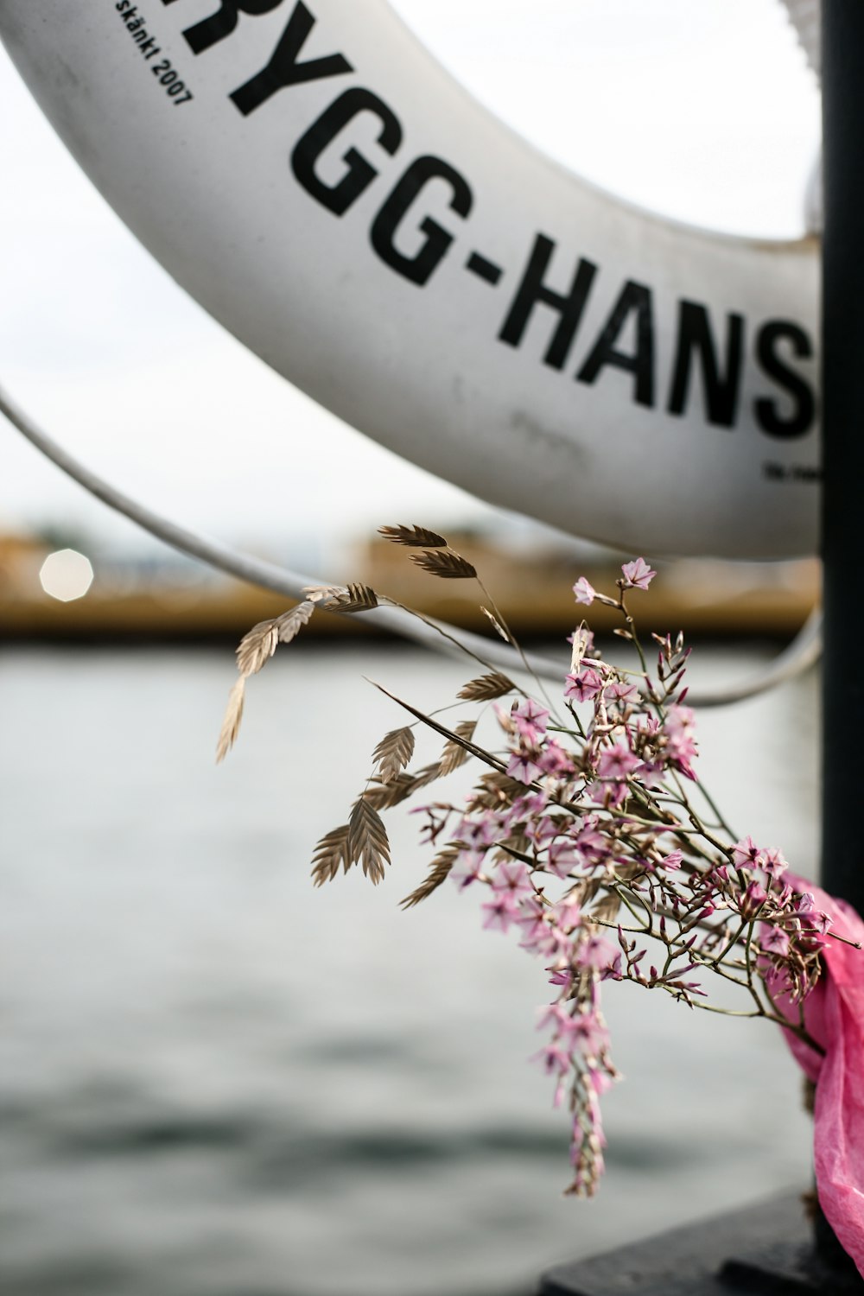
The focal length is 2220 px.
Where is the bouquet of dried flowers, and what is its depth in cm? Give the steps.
Pixel: (581, 837)
Opposite edges: (352, 588), (814, 1050)
Apparent size = √((814 − 352)² + (1050 − 588)²) = 653 px
Actual size ≈ 22.0 cm
Depth = focal length × actual size / apparent size = 2220 × 22.0 / 653 = 74.8 cm
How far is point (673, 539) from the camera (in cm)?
109.3
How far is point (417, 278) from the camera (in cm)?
100.2
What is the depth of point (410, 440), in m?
1.03
